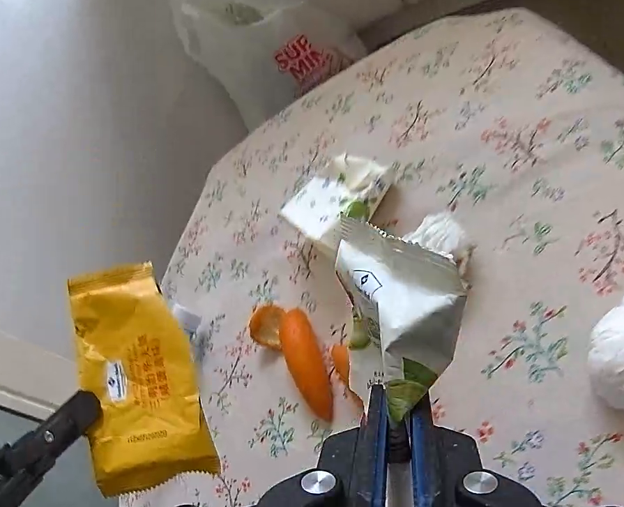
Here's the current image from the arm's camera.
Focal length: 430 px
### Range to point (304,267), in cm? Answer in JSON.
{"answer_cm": 37.5}

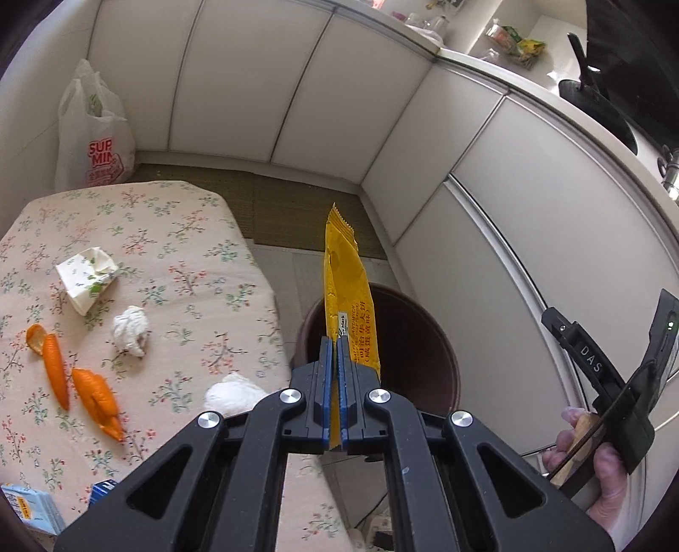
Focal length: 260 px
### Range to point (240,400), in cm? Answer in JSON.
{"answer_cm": 22.6}

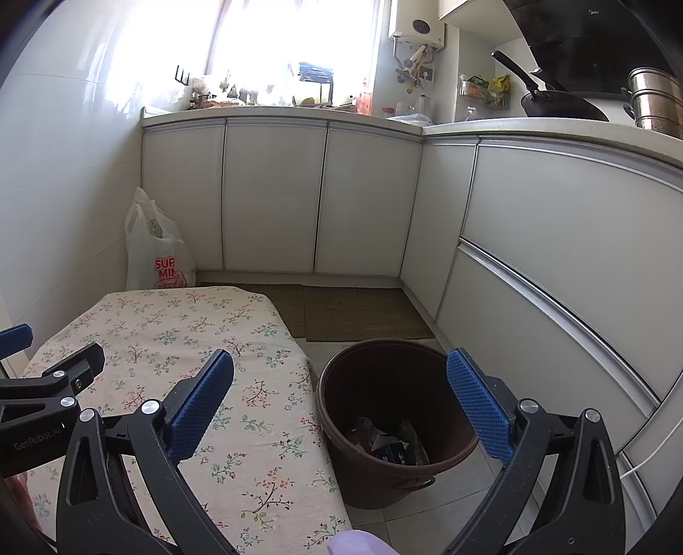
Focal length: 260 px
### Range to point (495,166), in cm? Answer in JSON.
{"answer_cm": 57.5}

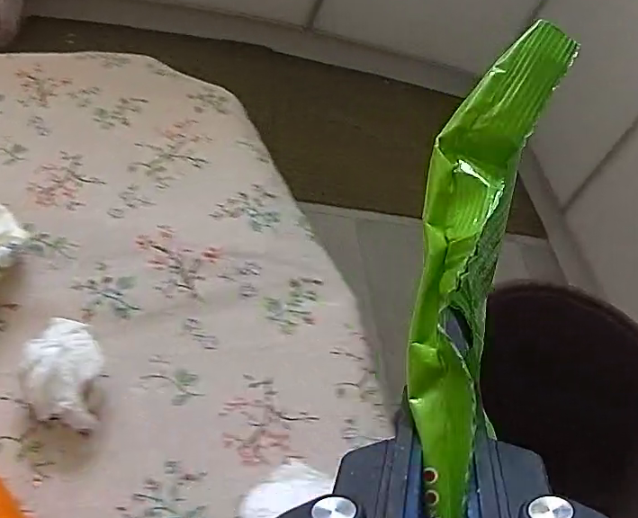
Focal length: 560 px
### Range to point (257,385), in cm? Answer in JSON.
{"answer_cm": 31.3}

